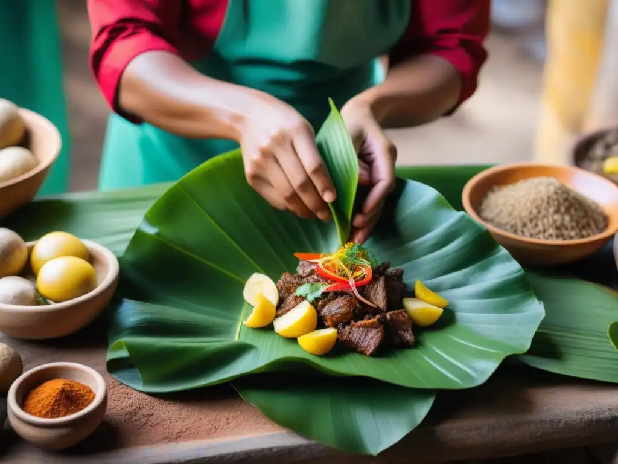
The true width of the bowl of spice near (57,405) is 83 mm.
Depth-wise, of the raw potato near (57,249) and the bowl of spice near (57,405), the nearer is the bowl of spice.
In this image, the depth of the green herb garnish near (355,256) is roughly 975 mm.
Taking its longest dimension, the banana leaf near (265,239) measures about 407 mm.
Depth-wise, of the chunk of cooked meat near (362,336) and the banana leaf near (265,239), the nearer is the chunk of cooked meat.
